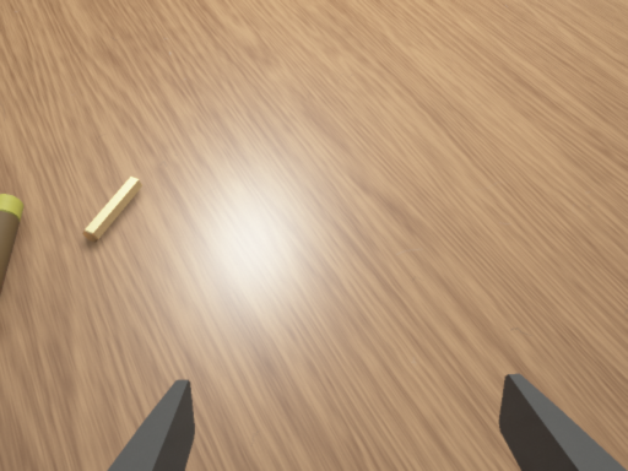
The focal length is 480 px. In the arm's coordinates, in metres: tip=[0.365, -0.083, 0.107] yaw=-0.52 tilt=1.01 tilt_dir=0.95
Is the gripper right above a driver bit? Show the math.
Driver bit: at (112, 210)
Where the gripper would land, going straight down: (311, 460)
Gap right in the image ≈ -0.084 m
Gap up in the image ≈ 0.094 m
Image right, in the arm's axes = (cos(yaw), sin(yaw)) = (cos(-0.52), sin(-0.52)) = (0.868, -0.497)
Image up, in the arm's axes = (-sin(yaw), cos(yaw)) = (0.497, 0.868)
Move = gap right × image right + gap up × image up = -0.084 × (0.868, -0.497) + 0.094 × (0.497, 0.868) = (-0.026, 0.123) m
Target = tip + move = (0.365, -0.083) + (-0.026, 0.123) = (0.339, 0.040) m
Length of the move = √((-0.026)² + 0.123²) = 0.126 m
Lined up (within 0.02 m)? 0.126 ≥ 0.02, so no
